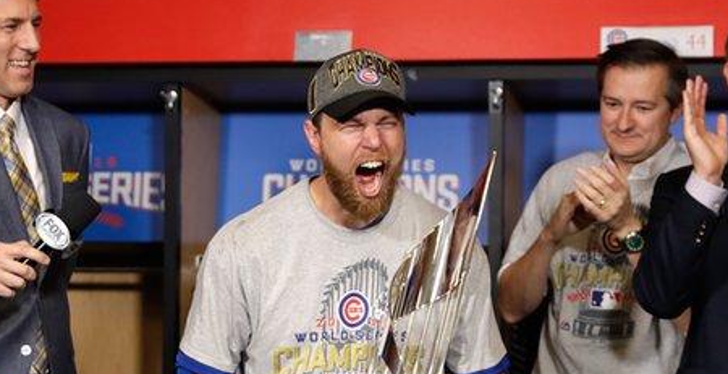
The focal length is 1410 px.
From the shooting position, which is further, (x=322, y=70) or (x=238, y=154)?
(x=238, y=154)

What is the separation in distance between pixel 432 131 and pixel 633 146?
0.89 meters

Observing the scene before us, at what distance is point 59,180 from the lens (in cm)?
261

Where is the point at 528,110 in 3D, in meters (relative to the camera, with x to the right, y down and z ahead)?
(0.43, -0.20, 3.68)

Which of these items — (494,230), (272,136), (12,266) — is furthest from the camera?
(272,136)

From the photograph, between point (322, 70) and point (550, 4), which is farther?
point (550, 4)

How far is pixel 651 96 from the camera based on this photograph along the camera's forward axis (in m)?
2.95

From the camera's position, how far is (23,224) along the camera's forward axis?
2.50m

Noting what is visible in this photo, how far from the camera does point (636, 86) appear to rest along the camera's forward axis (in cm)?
295

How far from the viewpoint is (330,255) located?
2391 mm

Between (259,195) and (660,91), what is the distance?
128 centimetres

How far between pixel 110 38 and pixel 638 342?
159 cm

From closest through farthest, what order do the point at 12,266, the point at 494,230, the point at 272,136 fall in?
the point at 12,266 < the point at 494,230 < the point at 272,136

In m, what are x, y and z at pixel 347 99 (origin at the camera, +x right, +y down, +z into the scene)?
(-0.03, -0.15, 2.35)

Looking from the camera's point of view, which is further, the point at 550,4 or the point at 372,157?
the point at 550,4

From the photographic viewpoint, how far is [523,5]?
11.5 feet

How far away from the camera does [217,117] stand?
12.4 ft

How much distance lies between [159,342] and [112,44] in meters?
0.81

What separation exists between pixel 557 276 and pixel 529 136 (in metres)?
0.75

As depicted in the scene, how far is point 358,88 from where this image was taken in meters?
2.36

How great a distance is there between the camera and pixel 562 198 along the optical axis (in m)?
2.86

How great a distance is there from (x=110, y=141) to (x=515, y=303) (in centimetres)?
141

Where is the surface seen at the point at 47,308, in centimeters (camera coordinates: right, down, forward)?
(-57, 22, 254)
